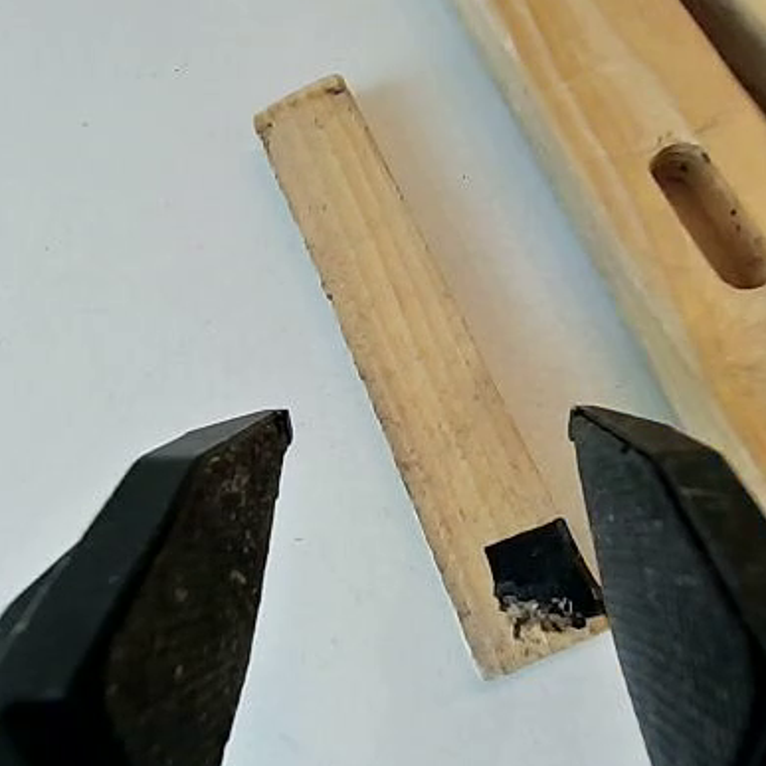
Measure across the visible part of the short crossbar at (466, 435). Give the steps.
Physical size ≈ 14.1 cm
Edges: (322, 82), (554, 650)
Apparent size = √((554 − 322)² + (650 − 82)²) = 614 px
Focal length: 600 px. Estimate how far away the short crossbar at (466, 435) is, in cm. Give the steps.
Depth = focal length × physical size / apparent size = 600 × 14.1 / 614 = 13.8 cm
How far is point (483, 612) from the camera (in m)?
0.114
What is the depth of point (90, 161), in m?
0.178
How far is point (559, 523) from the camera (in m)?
0.116
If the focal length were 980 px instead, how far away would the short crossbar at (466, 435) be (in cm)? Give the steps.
Depth = focal length × physical size / apparent size = 980 × 14.1 / 614 = 22.5 cm
